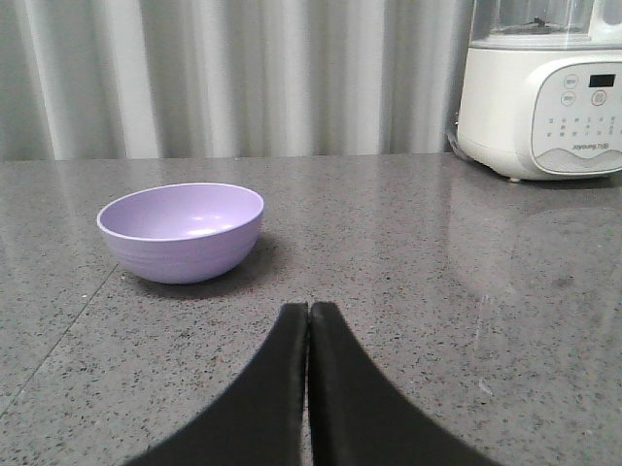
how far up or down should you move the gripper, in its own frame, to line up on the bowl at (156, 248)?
down: 7.2 cm
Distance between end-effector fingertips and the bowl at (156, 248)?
approximately 24.7 cm
